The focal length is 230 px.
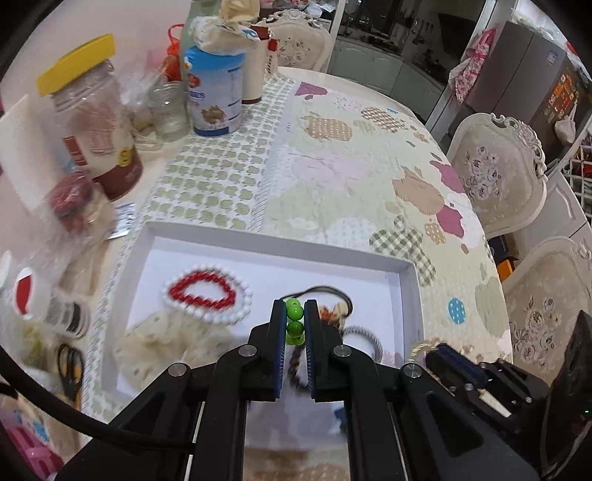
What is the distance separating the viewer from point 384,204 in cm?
34.6

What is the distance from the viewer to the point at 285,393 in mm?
195

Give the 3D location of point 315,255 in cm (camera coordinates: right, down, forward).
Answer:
(2.2, 0.9, 26.5)

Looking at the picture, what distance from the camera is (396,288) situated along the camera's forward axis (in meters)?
0.274

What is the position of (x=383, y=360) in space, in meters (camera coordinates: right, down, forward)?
(0.100, 0.129, 0.225)

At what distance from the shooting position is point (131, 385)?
0.146 meters

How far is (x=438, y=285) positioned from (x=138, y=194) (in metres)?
0.481

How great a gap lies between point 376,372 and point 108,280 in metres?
0.308

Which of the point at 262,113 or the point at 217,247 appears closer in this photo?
the point at 217,247

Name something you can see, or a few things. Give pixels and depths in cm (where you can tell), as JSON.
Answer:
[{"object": "white tray", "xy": [281, 242], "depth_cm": 25.2}, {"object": "red-and-white bead ring", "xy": [207, 292]}]

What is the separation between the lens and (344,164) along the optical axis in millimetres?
377

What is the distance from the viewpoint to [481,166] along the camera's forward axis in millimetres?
588

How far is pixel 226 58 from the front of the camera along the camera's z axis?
242 millimetres

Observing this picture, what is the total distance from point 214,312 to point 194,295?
0.042m

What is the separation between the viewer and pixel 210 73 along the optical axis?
0.839ft

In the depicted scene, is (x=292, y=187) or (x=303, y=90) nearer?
(x=292, y=187)

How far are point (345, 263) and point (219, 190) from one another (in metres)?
0.200

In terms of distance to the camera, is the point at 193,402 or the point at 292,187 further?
the point at 292,187
